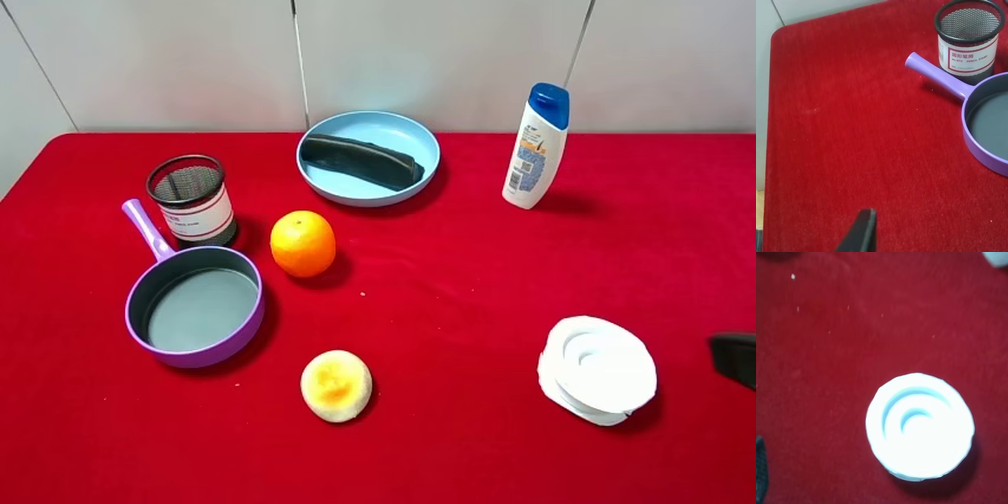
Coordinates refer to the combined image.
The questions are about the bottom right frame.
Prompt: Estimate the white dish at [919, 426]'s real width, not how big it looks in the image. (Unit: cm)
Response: 10.4 cm.

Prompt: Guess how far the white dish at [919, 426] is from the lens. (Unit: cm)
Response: 33.7 cm.

